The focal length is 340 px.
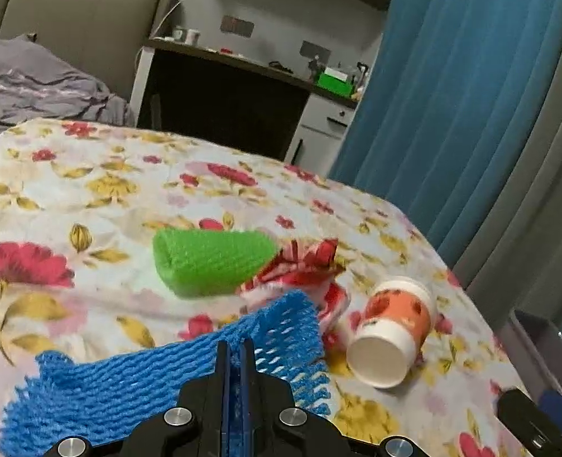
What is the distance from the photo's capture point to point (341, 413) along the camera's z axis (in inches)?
8.73

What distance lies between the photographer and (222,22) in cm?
164.1

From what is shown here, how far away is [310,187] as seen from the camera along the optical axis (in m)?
0.627

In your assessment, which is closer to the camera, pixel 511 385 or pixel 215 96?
pixel 511 385

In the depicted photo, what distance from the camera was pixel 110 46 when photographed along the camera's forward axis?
1320mm

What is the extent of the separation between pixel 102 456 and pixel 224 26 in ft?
6.614

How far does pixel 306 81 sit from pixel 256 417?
1463mm

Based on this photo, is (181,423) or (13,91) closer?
(181,423)

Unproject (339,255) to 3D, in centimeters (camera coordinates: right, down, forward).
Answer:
(7.5, 3.4, 43.4)

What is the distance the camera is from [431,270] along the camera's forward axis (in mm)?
529

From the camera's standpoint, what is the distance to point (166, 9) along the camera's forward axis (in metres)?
1.409

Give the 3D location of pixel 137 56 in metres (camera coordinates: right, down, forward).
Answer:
(-0.646, -0.848, 1.373)

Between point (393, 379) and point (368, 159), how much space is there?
112.9 cm

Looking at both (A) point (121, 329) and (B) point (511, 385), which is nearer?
(A) point (121, 329)

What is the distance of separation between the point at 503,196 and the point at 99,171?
0.763 m

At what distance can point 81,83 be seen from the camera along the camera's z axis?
3.888ft

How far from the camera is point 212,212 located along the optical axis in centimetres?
40.6

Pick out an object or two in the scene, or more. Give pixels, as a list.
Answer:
- blue foam net (139, 391)
